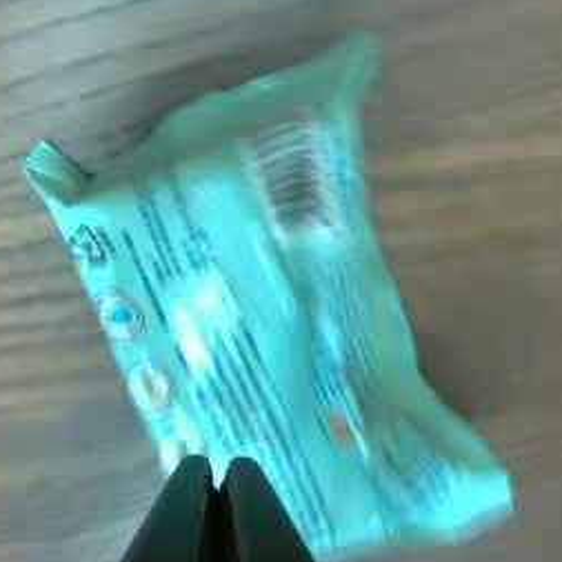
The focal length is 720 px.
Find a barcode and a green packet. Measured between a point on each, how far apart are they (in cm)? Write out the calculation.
Barcode: pixel (283, 147), depth ~ 14.3 cm
Green packet: pixel (218, 234), depth ~ 14.7 cm
Gap across the image ~ 2.1 cm
Depth gap = 14.7 - 14.3 = 0.4 cm
Total distance = sqrt(gap across the image**2 + depth gap**2) = sqrt(2.1**2 + 0.4**2) = 2.1 cm
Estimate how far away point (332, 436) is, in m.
0.160
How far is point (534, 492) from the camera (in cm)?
20.0
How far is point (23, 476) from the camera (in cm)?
19.5
